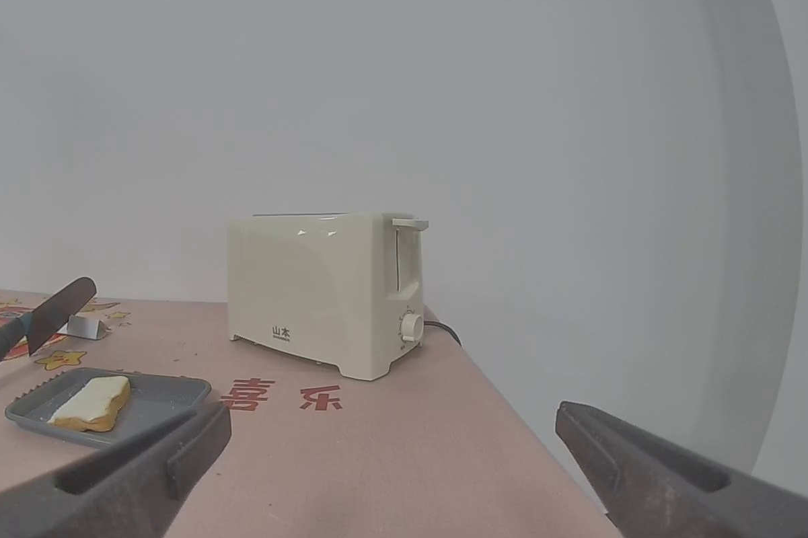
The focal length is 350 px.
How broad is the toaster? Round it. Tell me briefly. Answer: Probably around 15 centimetres.
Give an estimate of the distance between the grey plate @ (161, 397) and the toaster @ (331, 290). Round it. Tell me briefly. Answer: Just about 19 centimetres.
